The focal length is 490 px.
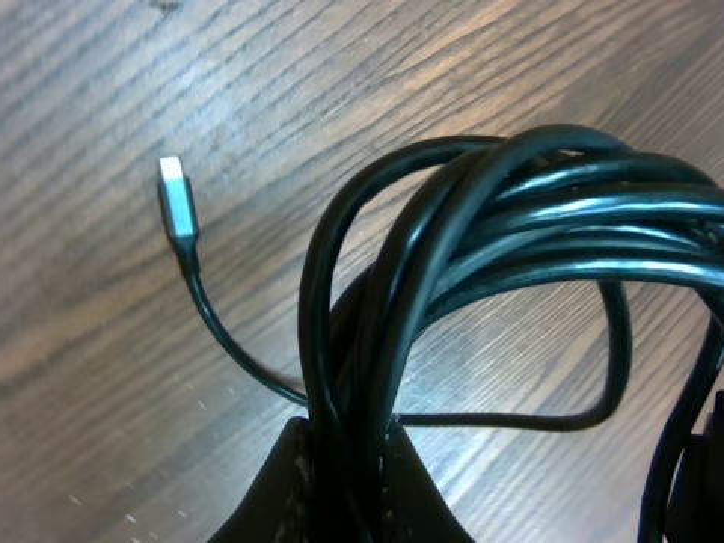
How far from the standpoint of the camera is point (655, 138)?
25.7cm

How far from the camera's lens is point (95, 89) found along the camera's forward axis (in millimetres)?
172

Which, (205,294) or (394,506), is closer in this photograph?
(394,506)

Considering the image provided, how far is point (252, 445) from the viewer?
209mm

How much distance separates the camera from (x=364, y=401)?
8.2cm

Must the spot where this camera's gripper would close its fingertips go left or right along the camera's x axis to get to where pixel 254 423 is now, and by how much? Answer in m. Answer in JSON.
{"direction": "left", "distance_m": 0.044}

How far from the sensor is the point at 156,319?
189 millimetres

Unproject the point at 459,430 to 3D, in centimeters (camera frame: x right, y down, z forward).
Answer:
(4.8, 7.8, 24.2)

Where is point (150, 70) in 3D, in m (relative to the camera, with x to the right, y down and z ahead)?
(-0.078, -0.074, 0.177)

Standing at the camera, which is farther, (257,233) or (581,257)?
(257,233)

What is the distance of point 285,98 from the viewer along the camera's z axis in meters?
0.194

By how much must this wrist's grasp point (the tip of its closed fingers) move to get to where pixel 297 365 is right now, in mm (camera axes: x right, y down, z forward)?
(-25, 7, 115)

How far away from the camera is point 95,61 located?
0.171 m

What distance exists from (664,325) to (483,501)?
0.142m

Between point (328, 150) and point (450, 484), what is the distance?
17.3 centimetres

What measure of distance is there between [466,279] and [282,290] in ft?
0.410

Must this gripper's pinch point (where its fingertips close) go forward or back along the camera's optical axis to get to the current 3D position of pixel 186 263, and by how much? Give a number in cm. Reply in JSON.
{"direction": "forward", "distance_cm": 9.5}

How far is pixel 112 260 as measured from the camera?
18.2 centimetres

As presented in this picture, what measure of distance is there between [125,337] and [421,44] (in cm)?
17.0

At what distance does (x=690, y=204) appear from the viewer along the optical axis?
8.6cm

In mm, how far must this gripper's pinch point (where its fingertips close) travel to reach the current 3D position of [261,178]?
128

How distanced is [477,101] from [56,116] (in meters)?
0.169

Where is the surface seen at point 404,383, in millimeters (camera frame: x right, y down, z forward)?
(20, 52, 229)

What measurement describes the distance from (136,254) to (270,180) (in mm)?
59

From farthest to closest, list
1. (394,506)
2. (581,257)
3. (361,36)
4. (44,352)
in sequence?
1. (361,36)
2. (44,352)
3. (581,257)
4. (394,506)

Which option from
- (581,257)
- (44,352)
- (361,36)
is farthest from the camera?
(361,36)
